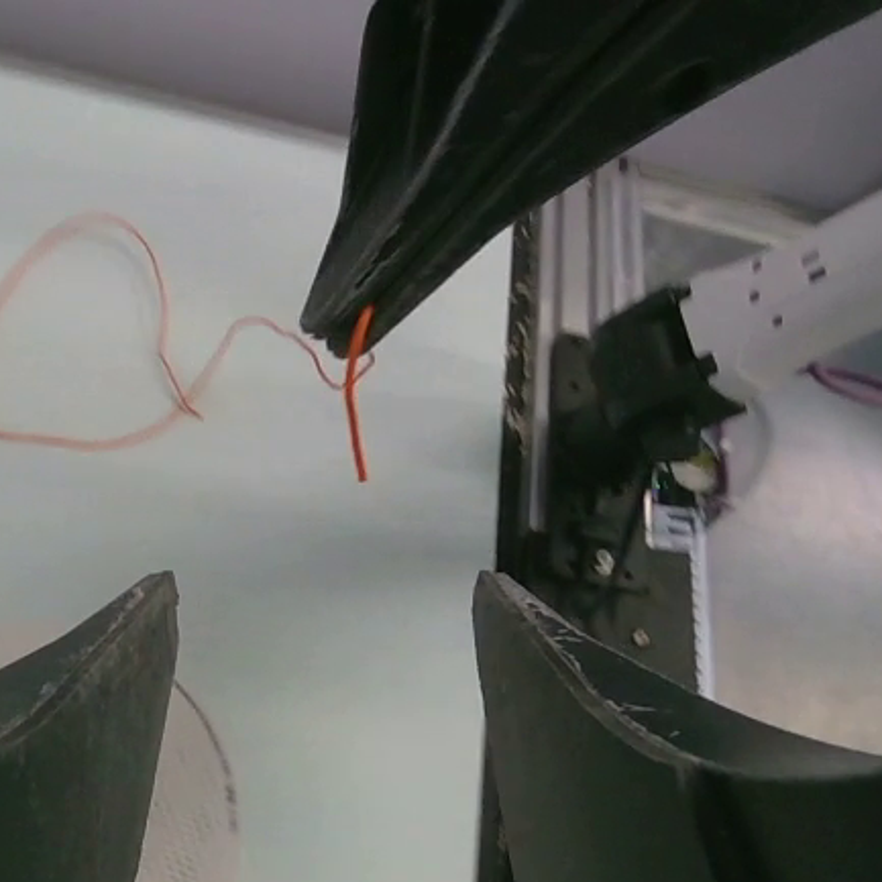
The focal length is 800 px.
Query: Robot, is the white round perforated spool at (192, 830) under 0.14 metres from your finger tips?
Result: Nope.
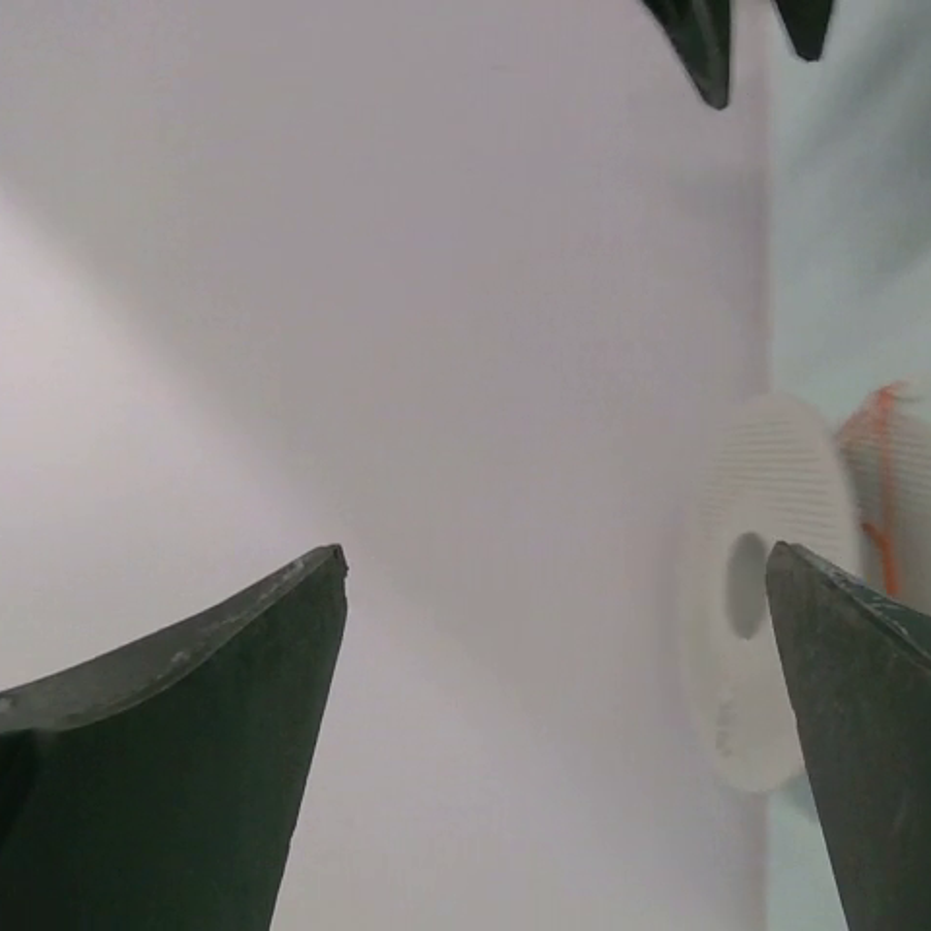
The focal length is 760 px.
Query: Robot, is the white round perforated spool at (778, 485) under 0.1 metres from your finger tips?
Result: Nope.
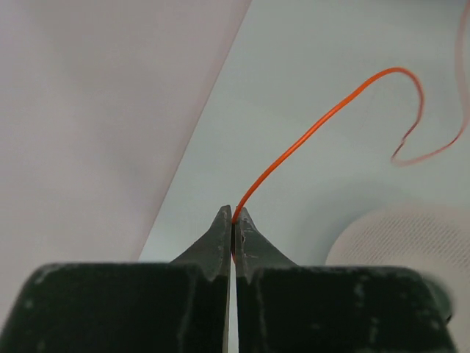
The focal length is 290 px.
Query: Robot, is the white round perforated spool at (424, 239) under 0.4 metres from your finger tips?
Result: Yep.
